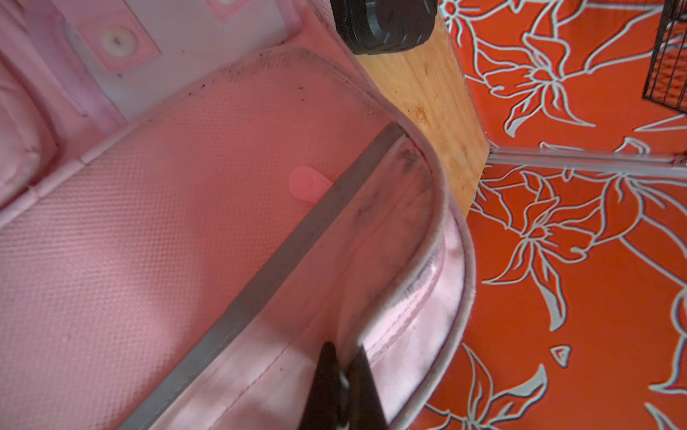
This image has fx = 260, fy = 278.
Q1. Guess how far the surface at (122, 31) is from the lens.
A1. About 12.0 centimeters

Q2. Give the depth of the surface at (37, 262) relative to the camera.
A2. About 10.2 centimeters

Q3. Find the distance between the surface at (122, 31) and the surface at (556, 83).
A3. About 68.3 centimeters

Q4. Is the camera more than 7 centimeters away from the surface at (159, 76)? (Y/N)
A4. Y

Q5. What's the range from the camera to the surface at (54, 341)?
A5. About 10.0 centimeters

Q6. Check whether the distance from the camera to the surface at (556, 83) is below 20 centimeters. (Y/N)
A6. N

